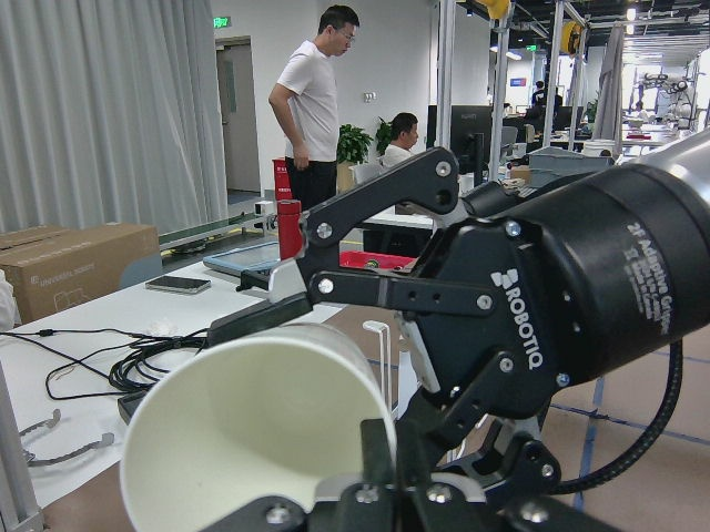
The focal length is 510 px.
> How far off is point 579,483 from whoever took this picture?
About 8.6 in.
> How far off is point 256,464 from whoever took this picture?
About 7.8 in.
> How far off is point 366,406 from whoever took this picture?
About 7.9 in.
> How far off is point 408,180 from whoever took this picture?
About 7.2 in.
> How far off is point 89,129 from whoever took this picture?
About 141.9 in.
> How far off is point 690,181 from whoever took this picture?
About 7.3 in.
